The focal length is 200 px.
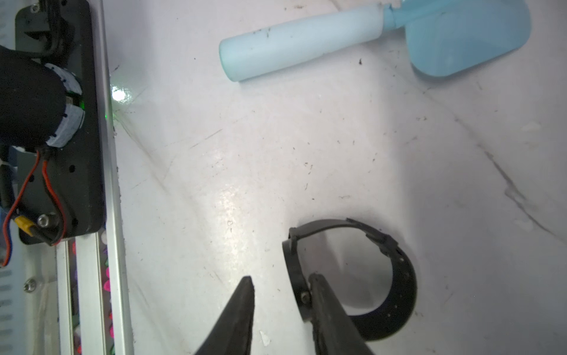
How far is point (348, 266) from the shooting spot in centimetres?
13.0

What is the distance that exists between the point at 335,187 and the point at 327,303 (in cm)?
7.3

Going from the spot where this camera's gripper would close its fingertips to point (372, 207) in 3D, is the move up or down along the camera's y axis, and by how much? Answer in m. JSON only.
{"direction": "up", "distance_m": 0.030}

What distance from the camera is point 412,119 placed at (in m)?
0.132

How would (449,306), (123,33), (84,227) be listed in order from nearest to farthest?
1. (449,306)
2. (84,227)
3. (123,33)

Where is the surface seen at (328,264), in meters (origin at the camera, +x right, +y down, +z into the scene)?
(0.032, 0.056, 0.132)

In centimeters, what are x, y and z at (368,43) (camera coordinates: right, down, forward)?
(6.3, -8.5, 14.0)

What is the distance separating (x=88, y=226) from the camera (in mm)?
152

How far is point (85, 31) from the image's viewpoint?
0.559 ft

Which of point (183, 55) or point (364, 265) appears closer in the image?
point (364, 265)

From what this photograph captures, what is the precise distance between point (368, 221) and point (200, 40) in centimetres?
18.0

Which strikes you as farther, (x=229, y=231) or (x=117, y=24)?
(x=117, y=24)

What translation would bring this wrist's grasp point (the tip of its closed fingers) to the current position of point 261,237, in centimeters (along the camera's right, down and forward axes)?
(-1.3, -0.8, 4.4)

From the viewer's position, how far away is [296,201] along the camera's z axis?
138 mm

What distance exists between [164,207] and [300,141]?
11.3 centimetres

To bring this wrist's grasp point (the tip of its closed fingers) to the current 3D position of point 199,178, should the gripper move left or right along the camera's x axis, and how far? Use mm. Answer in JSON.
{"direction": "left", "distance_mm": 61}

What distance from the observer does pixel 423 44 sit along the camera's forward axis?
111mm

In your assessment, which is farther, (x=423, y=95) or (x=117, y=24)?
(x=117, y=24)

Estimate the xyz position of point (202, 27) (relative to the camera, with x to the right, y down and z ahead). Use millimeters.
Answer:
(-63, -110, 161)

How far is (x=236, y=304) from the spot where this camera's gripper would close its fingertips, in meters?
0.027

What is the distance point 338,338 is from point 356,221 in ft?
0.254

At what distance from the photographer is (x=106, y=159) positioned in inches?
6.44

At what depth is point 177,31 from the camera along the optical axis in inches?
6.48

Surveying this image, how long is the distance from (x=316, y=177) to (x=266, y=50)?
0.083 m

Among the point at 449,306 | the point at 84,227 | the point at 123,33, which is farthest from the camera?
the point at 123,33

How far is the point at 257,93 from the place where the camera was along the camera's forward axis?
0.149m

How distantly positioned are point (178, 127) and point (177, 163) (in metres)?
0.027
